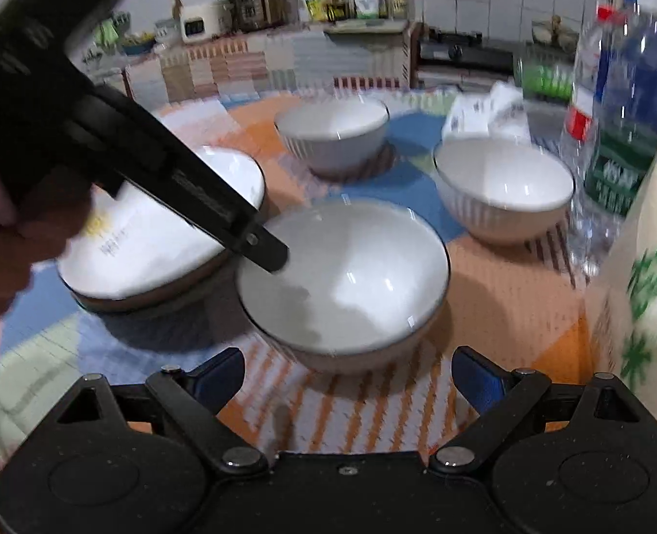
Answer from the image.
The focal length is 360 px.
Input: Which is closer to the camera if you compare the surface at (x=358, y=48) and the surface at (x=606, y=320)?
A) the surface at (x=358, y=48) B) the surface at (x=606, y=320)
Output: B) the surface at (x=606, y=320)
Input: How much farther away does the surface at (x=397, y=41) sit than the surface at (x=508, y=168)?
A) 77.8 centimetres B) 159.3 centimetres
Output: A) 77.8 centimetres
Input: What depth would a depth sensor at the camera report for the surface at (x=617, y=60)?
A) 8.4 centimetres B) 32.5 centimetres C) 4.3 centimetres D) 16.5 centimetres
Output: D) 16.5 centimetres
Input: What's the distance between the surface at (x=508, y=168) and the surface at (x=606, y=320)?
A) 27.8 centimetres B) 19.4 centimetres
Output: B) 19.4 centimetres
Input: Give me the range from the camera to the surface at (x=638, y=354).
A) 5.5 centimetres B) 10.8 centimetres
Output: B) 10.8 centimetres
Input: Guess how far the surface at (x=329, y=47) is from the lens.
A) 116.1 centimetres B) 249.0 centimetres C) 1145.4 centimetres D) 534.0 centimetres
Output: A) 116.1 centimetres
